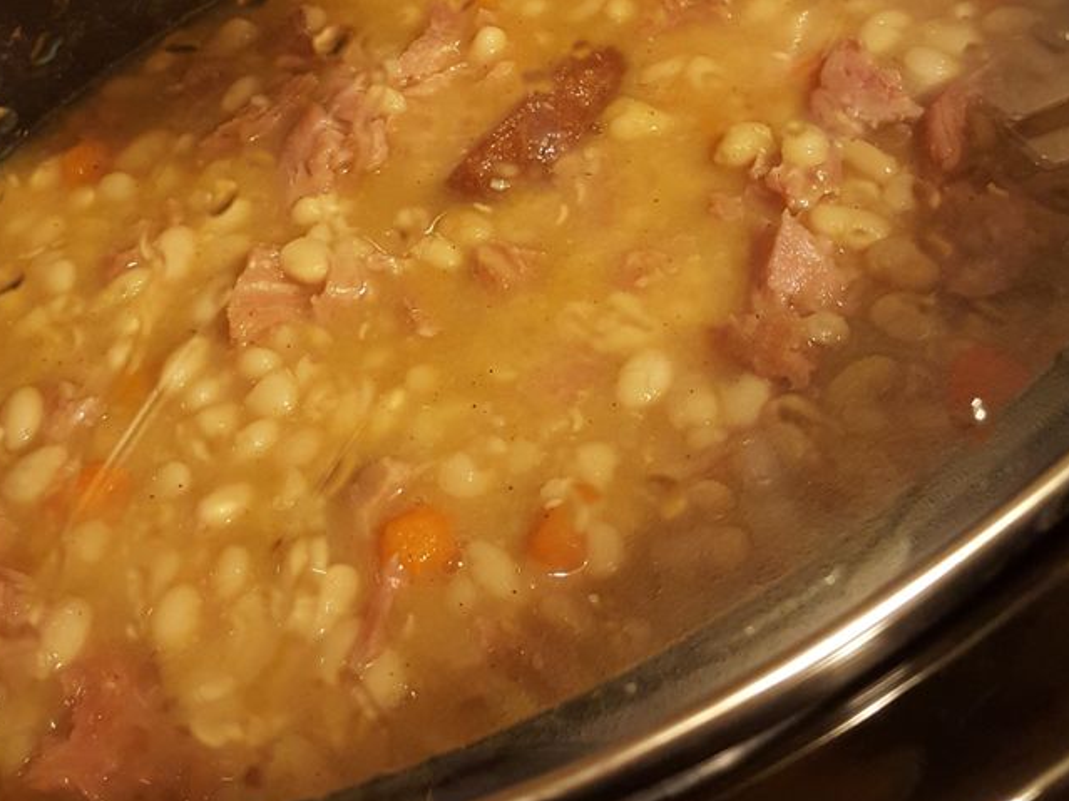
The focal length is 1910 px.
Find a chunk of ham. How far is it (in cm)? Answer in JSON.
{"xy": [541, 124], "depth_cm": 37.0}
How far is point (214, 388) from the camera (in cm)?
34.3
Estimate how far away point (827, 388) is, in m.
0.324
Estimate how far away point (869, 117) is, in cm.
35.8
